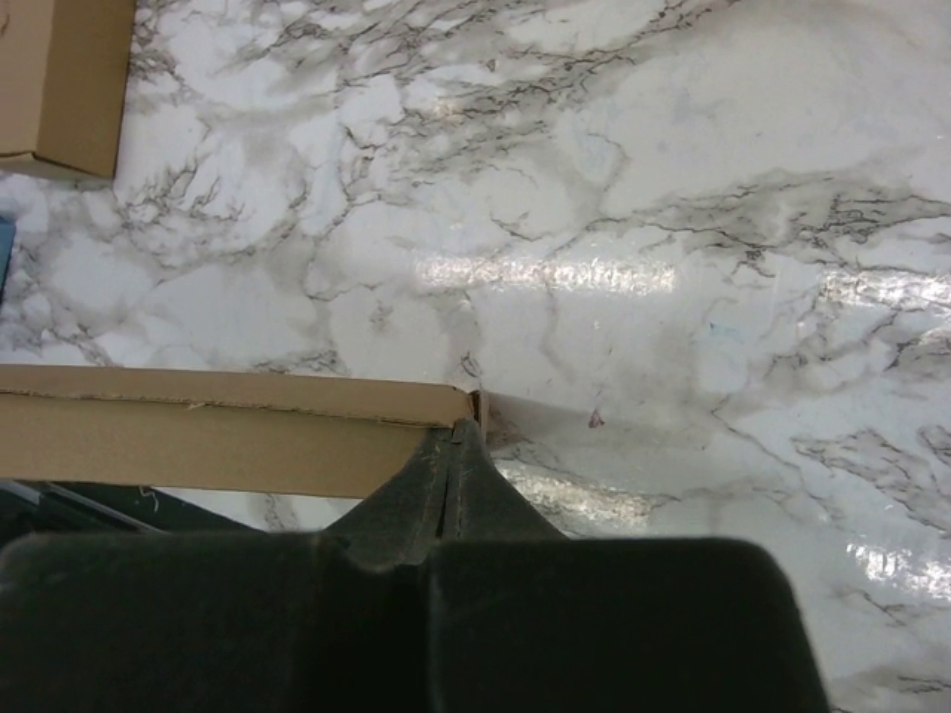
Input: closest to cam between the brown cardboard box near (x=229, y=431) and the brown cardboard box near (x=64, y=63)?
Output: The brown cardboard box near (x=229, y=431)
